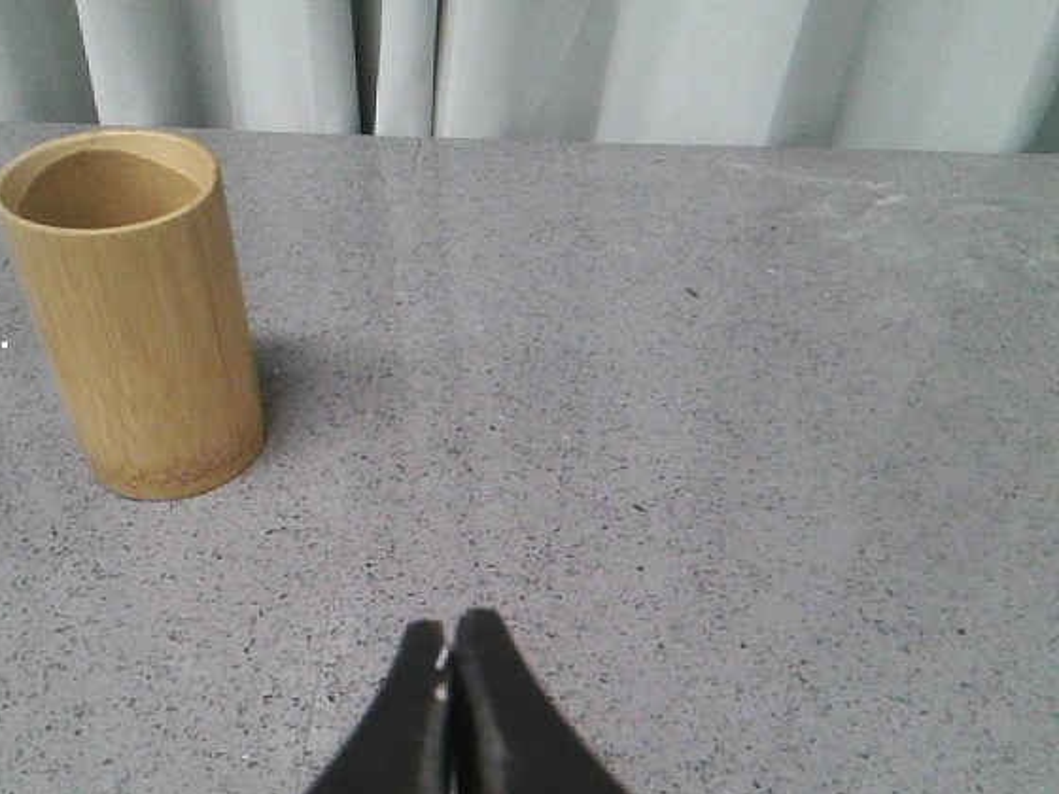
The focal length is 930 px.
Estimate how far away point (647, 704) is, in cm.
32.3
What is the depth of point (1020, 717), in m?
0.320
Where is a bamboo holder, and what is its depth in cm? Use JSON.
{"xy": [120, 348], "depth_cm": 33.2}
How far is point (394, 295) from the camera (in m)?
0.513
